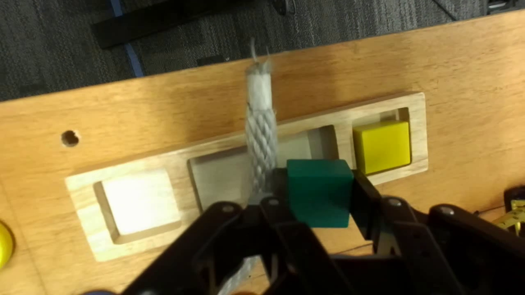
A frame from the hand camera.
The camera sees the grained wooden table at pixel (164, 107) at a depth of 17.0 cm.
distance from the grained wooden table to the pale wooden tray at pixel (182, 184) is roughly 4.5 cm
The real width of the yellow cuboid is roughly 3.6 cm.
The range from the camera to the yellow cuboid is 18.9 cm.
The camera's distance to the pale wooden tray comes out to 17.3 cm.
